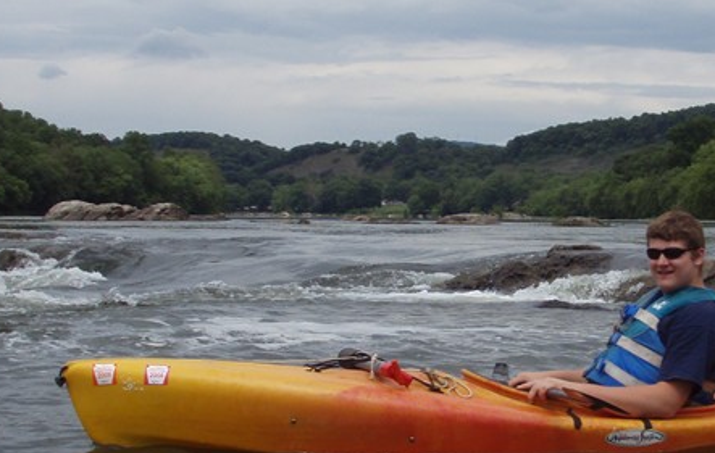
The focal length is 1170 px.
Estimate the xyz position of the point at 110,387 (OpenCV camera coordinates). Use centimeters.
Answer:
(-118, 77, 572)

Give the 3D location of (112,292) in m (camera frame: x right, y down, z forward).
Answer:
(-3.44, 0.93, 16.80)

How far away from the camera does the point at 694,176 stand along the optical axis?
256ft

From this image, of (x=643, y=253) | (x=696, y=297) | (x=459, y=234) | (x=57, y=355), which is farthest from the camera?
(x=459, y=234)

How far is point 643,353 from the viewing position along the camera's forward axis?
18.6ft

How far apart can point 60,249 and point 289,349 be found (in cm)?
1271

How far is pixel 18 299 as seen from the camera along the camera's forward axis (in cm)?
1431

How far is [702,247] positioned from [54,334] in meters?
6.78

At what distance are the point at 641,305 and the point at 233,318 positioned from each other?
7.53m

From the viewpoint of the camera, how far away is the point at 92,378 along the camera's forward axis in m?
5.72

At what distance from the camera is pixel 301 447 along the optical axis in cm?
568

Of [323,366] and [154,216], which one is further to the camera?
[154,216]

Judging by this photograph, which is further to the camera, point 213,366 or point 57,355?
point 57,355

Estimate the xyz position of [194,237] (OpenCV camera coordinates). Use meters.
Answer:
(-3.90, 0.27, 28.49)

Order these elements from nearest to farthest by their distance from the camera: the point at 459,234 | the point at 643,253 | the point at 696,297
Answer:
the point at 696,297
the point at 643,253
the point at 459,234

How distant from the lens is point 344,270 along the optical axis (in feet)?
61.0

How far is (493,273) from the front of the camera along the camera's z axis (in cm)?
1701

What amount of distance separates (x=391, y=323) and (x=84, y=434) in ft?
20.6

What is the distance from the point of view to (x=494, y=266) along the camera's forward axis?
17298mm

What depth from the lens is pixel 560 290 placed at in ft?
52.2

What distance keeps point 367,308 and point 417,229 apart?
1093 inches

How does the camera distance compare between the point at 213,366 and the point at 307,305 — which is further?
the point at 307,305

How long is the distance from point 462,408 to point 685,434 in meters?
1.12
